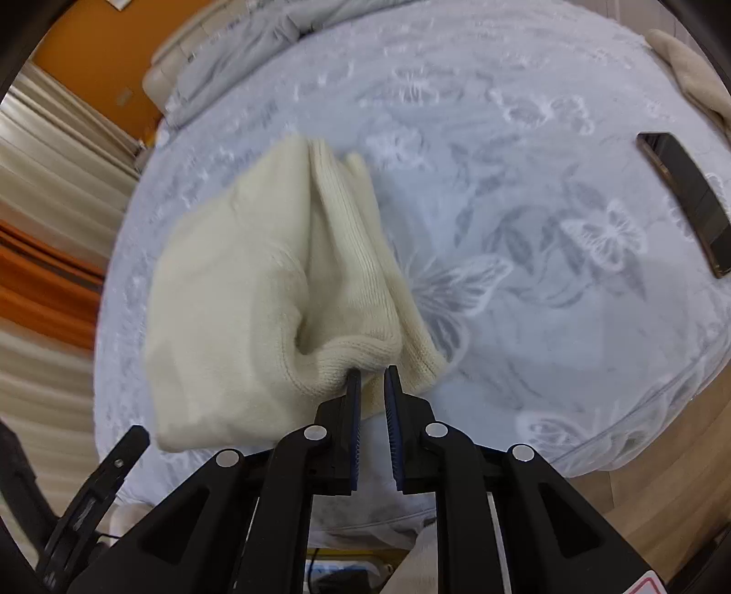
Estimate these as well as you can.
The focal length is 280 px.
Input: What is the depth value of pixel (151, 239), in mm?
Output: 470 mm
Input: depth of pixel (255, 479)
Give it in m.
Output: 0.064 m
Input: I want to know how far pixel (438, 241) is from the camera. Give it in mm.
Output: 207 mm
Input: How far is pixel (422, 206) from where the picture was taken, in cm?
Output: 22.3 cm
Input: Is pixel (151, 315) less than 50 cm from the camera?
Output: Yes
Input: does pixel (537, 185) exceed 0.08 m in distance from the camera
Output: Yes
